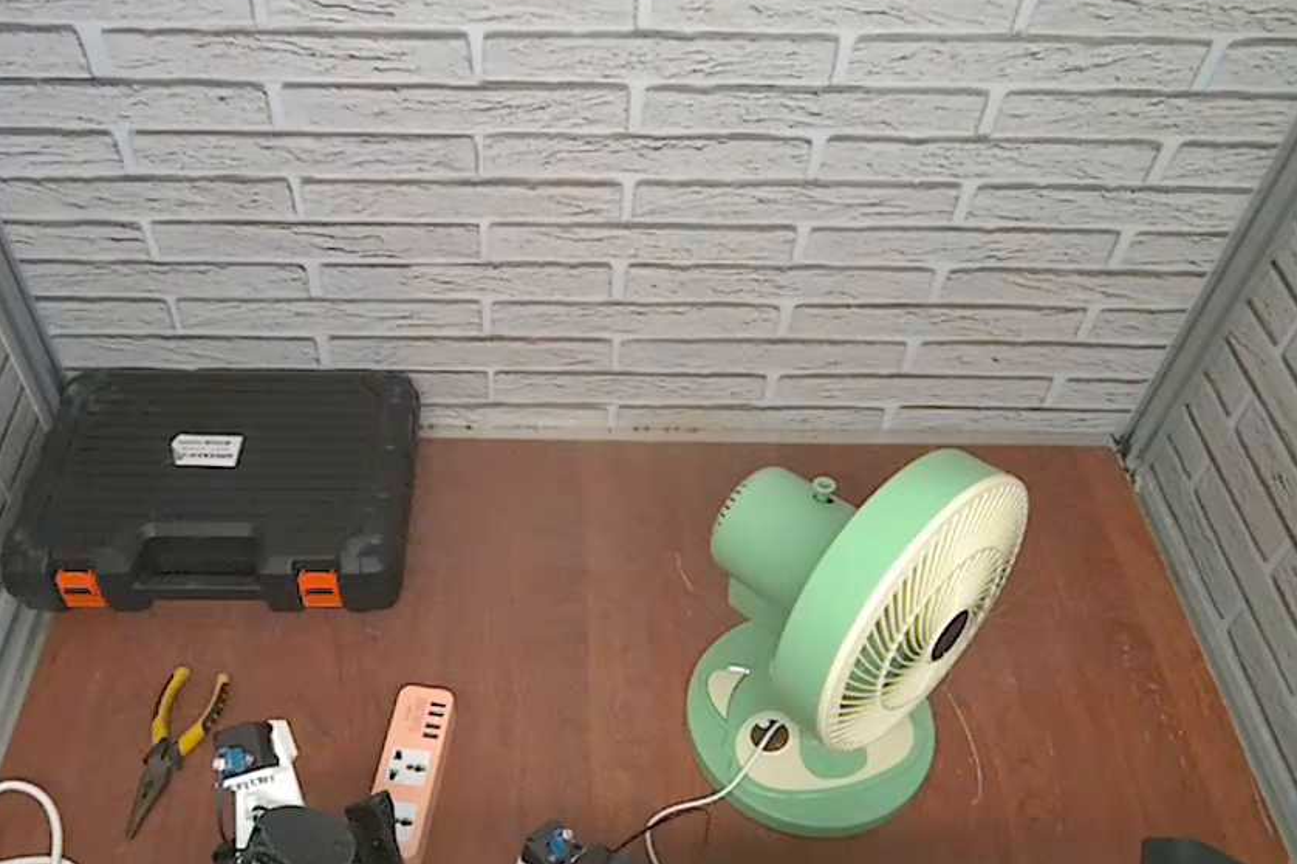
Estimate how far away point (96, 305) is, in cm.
113.8
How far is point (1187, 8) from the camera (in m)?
0.908
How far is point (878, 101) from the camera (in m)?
0.968
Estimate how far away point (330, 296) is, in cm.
113.5
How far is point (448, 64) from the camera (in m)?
0.942
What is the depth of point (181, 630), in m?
1.066
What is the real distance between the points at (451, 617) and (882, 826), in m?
0.433
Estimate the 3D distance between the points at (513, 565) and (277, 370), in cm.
34.2
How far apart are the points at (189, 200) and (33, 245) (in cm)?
16.5
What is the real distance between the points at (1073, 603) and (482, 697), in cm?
58.4
